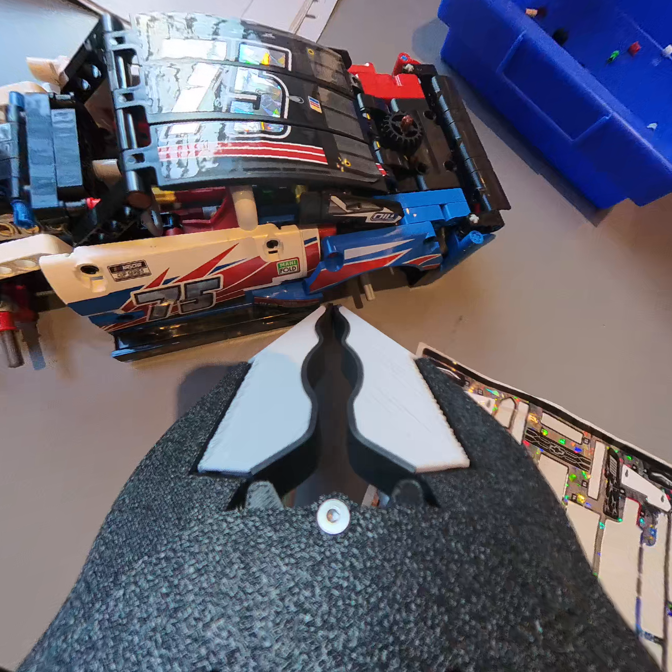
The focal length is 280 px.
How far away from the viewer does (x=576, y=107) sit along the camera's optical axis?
18.6 centimetres

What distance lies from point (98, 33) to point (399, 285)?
0.164 metres

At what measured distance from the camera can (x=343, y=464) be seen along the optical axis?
0.469 feet

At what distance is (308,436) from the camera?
2.78 inches

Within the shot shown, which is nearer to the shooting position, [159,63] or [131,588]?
[131,588]

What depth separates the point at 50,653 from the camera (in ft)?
0.131

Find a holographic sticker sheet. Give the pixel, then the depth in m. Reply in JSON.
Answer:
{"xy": [581, 473], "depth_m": 0.166}

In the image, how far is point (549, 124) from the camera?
201 mm

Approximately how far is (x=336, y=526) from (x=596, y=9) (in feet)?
1.754

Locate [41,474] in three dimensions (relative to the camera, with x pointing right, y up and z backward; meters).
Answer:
(-0.124, -0.058, -0.119)

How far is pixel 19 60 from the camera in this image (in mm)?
162

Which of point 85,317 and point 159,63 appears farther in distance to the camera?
point 85,317

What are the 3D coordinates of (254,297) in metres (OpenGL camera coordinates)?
(-0.038, 0.018, -0.132)

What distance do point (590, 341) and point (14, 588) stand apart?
0.324m

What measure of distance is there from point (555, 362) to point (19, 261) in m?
0.270

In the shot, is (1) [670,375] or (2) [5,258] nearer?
(2) [5,258]

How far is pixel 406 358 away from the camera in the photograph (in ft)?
0.322

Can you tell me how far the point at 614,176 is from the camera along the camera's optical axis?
198mm

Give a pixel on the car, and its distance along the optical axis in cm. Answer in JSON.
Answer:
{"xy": [254, 182], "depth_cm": 9.4}
